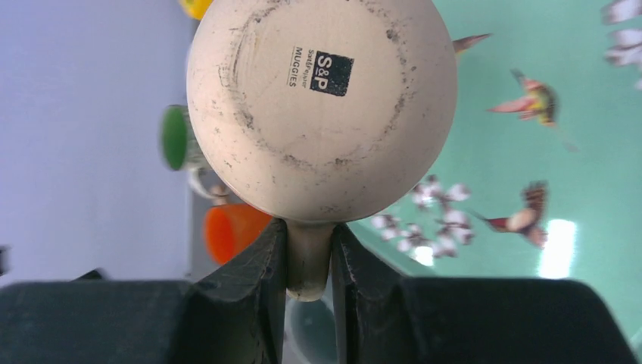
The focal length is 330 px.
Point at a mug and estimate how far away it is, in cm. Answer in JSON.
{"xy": [322, 104], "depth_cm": 8.8}
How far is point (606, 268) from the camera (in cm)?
25.1
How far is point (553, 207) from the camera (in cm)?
27.1
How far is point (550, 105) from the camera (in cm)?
26.7
